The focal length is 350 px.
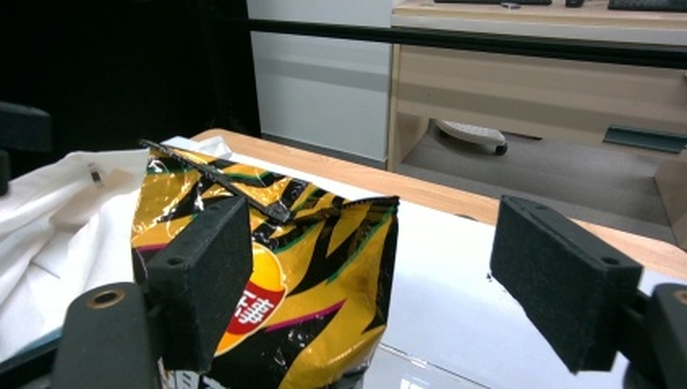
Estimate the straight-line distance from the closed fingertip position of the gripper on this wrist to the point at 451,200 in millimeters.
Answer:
426

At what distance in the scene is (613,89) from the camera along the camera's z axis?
1.133 meters

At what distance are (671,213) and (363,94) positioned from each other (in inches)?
52.33

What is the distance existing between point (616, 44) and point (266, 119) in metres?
1.481

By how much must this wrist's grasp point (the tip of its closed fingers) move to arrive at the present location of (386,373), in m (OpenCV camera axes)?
(0.027, 0.135, 0.169)

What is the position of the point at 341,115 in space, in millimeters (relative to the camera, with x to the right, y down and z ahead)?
(-5, -377, 1664)

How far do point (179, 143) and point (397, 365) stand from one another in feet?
1.827

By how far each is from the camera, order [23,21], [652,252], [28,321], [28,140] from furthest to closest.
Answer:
1. [23,21]
2. [652,252]
3. [28,321]
4. [28,140]

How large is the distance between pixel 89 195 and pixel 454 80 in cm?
130.0

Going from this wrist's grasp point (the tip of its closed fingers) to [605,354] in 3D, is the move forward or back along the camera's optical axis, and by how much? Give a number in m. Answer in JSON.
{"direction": "back", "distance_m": 0.041}

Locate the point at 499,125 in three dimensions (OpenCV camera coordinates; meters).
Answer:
(0.620, -0.275, 1.377)

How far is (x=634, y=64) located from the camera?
2.724 ft

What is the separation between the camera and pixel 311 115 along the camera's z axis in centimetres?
173.7

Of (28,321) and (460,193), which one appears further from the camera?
(460,193)

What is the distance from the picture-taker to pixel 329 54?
5.029ft

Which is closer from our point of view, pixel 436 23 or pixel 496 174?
pixel 436 23

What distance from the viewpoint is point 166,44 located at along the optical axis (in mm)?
1379

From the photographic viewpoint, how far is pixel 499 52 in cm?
95.6

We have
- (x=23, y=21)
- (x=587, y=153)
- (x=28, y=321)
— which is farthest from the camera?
(x=587, y=153)

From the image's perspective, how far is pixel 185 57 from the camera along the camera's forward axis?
1457 mm

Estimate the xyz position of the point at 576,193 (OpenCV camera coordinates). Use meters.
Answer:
(1.040, -0.008, 1.552)

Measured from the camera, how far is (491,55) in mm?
1270

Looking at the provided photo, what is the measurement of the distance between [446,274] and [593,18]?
113.6 cm

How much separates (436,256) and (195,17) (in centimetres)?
141.8

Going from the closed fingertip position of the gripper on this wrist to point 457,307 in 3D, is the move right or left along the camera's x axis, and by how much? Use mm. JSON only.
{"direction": "right", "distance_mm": 101}

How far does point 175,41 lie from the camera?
1.408 metres

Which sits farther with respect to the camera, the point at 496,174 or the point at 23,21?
the point at 496,174
